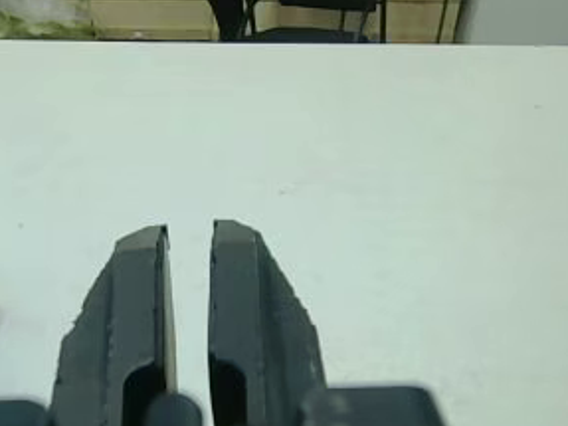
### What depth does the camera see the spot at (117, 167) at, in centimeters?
35.9

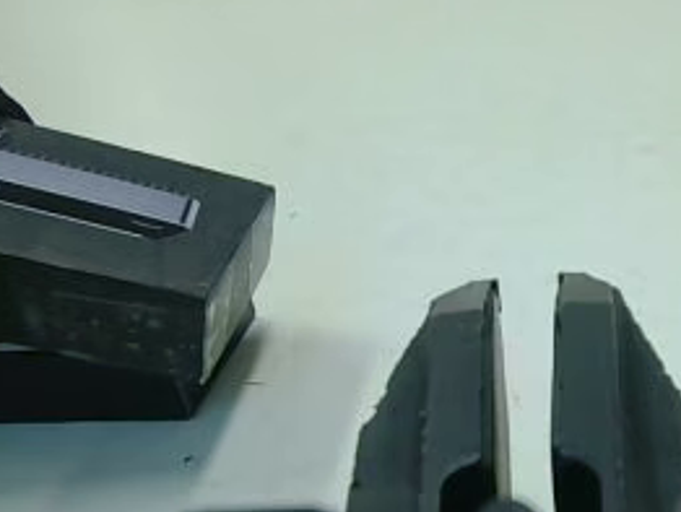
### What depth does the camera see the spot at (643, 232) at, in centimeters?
25.1

